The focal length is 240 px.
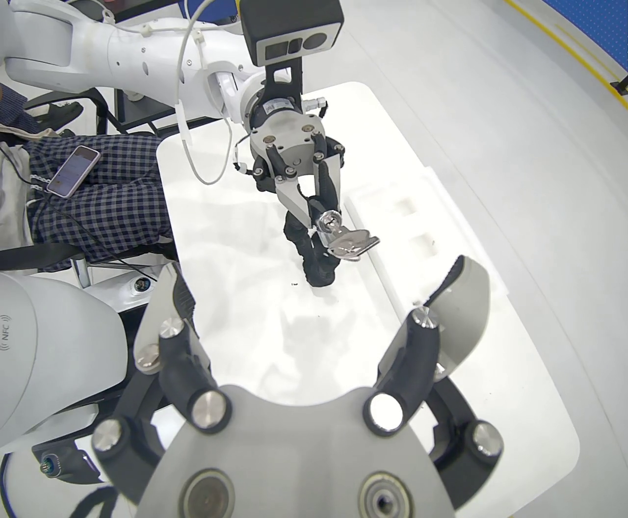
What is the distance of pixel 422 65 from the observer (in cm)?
151.2

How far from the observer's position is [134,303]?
2.350 feet

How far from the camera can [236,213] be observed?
1.724ft

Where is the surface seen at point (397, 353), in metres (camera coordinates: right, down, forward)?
(0.029, 0.034, 0.075)

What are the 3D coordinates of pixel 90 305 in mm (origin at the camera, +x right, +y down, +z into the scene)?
(-354, 89, 364)

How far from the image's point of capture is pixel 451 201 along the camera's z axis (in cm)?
49.1

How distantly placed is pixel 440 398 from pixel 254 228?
47.8 centimetres

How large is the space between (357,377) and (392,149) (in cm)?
51.4

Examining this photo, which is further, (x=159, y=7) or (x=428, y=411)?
(x=159, y=7)

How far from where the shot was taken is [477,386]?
416mm

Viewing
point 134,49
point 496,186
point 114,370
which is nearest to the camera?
point 134,49

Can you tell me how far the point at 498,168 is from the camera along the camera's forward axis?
1.263 m

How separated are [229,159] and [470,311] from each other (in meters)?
0.603

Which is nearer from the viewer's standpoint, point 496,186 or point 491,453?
point 491,453

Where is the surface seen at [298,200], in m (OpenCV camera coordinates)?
(-0.008, -0.042, 0.197)

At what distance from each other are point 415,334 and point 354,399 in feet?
0.094

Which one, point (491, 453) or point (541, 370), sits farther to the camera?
point (541, 370)

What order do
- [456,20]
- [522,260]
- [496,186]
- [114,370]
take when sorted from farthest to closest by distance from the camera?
[456,20]
[496,186]
[522,260]
[114,370]

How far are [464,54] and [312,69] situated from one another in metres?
1.131

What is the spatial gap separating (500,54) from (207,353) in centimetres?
259.7

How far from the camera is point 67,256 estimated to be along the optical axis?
1.693 ft

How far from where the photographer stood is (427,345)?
71mm

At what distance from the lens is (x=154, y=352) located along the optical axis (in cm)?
7.7
